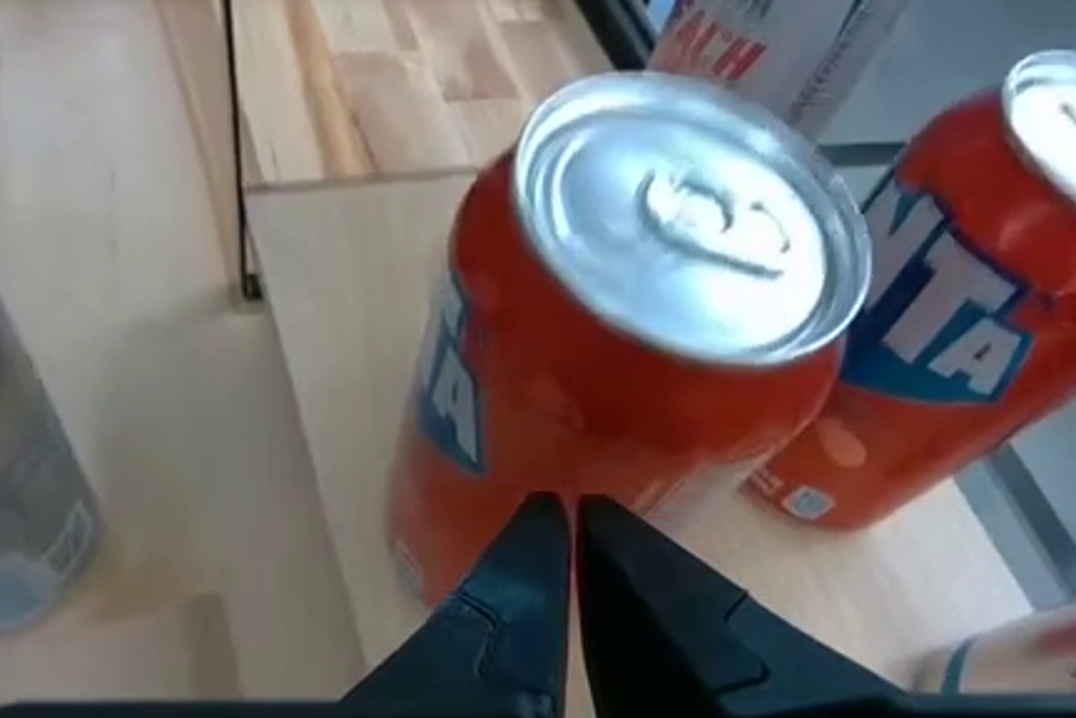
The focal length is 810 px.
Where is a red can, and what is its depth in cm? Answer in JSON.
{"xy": [1067, 205], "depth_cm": 14.4}
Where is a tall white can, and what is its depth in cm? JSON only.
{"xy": [783, 18], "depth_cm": 19.6}
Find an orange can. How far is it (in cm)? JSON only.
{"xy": [656, 277], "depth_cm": 10.9}
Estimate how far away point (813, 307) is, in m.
0.113
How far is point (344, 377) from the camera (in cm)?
23.0
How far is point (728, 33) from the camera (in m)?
0.207
